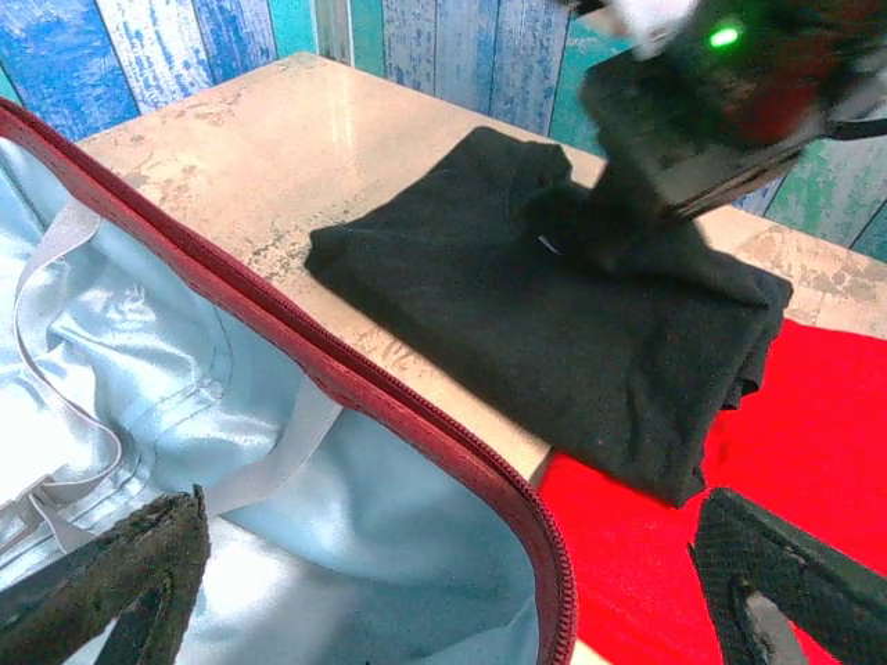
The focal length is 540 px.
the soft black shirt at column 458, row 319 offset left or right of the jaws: Right 0.005m
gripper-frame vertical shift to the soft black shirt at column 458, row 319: Down 0.068m
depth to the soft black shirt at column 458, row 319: 0.327m
